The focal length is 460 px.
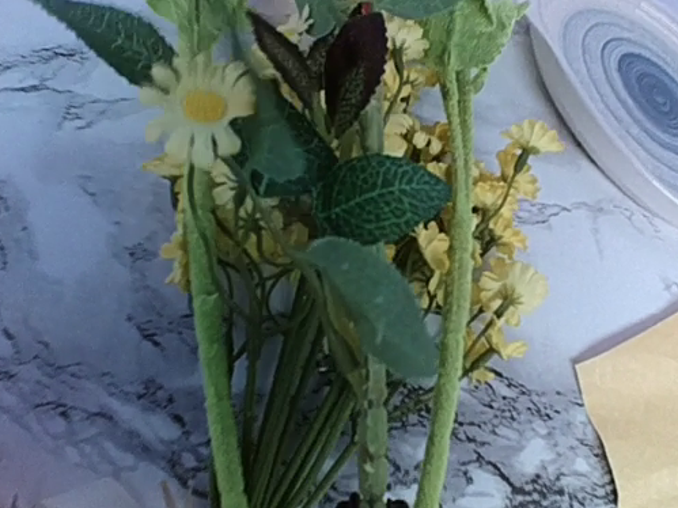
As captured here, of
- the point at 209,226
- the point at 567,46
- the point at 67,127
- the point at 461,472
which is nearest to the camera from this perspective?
the point at 209,226

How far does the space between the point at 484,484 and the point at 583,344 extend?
0.07 meters

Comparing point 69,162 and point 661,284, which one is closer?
point 69,162

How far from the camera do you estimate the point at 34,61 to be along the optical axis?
0.559 ft

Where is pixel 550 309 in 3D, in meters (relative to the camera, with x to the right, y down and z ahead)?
(0.082, 0.021, 0.165)

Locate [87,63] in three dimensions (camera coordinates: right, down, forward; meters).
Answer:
(-0.113, -0.086, 0.173)

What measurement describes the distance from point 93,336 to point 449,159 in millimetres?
131

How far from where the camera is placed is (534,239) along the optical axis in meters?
0.17

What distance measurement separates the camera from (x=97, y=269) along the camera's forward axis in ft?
0.47

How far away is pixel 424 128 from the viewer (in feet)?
0.50

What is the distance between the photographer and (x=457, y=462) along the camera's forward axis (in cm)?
14.0

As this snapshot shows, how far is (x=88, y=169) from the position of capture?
0.16 metres

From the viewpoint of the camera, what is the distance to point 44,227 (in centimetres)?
14.7

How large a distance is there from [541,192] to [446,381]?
10.9cm

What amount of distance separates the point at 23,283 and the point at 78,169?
1.87 inches

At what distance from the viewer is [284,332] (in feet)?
0.45

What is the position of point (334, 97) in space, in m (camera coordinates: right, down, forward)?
(-0.001, -0.034, 0.097)

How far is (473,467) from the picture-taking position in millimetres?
140

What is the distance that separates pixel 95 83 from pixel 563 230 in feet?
0.69

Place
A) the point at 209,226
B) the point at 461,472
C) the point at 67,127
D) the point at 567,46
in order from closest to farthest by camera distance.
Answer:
the point at 209,226
the point at 461,472
the point at 67,127
the point at 567,46

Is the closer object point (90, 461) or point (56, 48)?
point (90, 461)

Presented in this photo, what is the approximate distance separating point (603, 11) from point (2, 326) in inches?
13.93

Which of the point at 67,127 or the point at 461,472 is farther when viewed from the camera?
the point at 67,127
